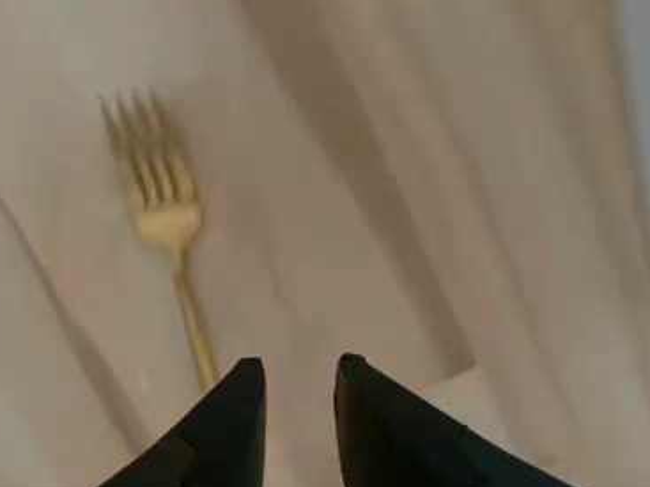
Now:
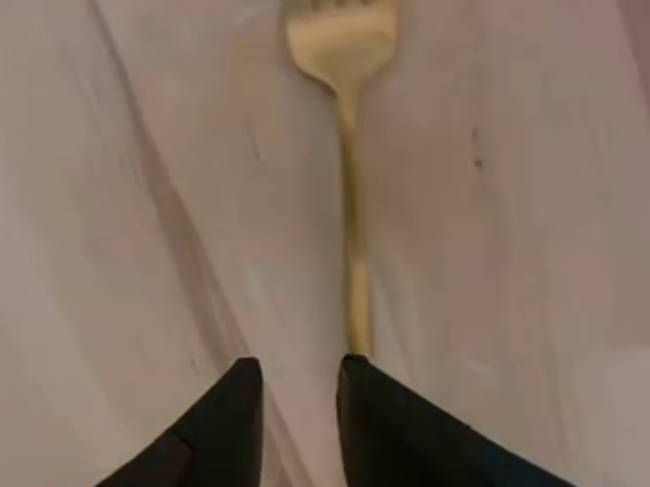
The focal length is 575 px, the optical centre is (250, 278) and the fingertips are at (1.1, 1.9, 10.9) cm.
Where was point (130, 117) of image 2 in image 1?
[42, 283]
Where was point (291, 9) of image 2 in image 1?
[132, 207]
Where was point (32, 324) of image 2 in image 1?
out of view
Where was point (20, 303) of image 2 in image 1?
out of view
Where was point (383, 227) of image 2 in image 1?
[224, 336]
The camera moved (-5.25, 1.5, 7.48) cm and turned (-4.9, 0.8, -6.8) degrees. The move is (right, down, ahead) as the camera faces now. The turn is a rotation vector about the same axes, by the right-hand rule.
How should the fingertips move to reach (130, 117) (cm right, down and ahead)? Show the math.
Match in image 1: (42, 283)
Lens distortion: small
With the camera's turn undone = (42, 283) rotated by (4.9, -0.8, 6.8) degrees = (36, 208)
Disparity in x = 36 - 130 = -94 px
Pixels from centre = 36 - 250 = -214 px
Depth = (focal length · move right - pixels from centre · move ahead) / disparity = (575 · (-5.25) - (-214) · 7.48) / (-94) = (-3018.75 - (-1600.72)) / (-94) = -1418.03 / (-94) = 15.1 cm
Right of the camera = (x - centre x) · depth / focal length = (130 - 250) · 15.1 / 575 = -3.2 cm
Down from the camera = (y - centre y) · depth / focal length = (117 - 278) · 15.1 / 575 = -4.2 cm
From the fingertips = (right, down, depth) - fingertips = (-3.2, -4.2, 15.1) - (1.1, 1.9, 10.9) = (-4.3, -6.1, 4.2) cm
Would the fingertips close on that exact spot? no
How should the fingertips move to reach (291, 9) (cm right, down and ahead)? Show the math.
Match in image 1: (132, 207)
Lens distortion: small
With the camera's turn undone = (132, 207) rotated by (4.9, -0.8, 6.8) degrees = (134, 142)
Disparity in x = 134 - 291 = -157 px
Pixels from centre = 134 - 250 = -116 px
Depth = (focal length · move right - pixels from centre · move ahead) / disparity = (575 · (-5.25) - (-116) · 7.48) / (-157) = (-3018.75 - (-867.68)) / (-157) = -2151.07 / (-157) = 13.7 cm
Right of the camera = (x - centre x) · depth / focal length = (291 - 250) · 13.7 / 575 = 1.0 cm
Down from the camera = (y - centre y) · depth / focal length = (9 - 278) · 13.7 / 575 = -6.4 cm
From the fingertips = (right, down, depth) - fingertips = (1.0, -6.4, 13.7) - (1.1, 1.9, 10.9) = (-0.1, -8.3, 2.8) cm
Would the fingertips close on that exact spot? no
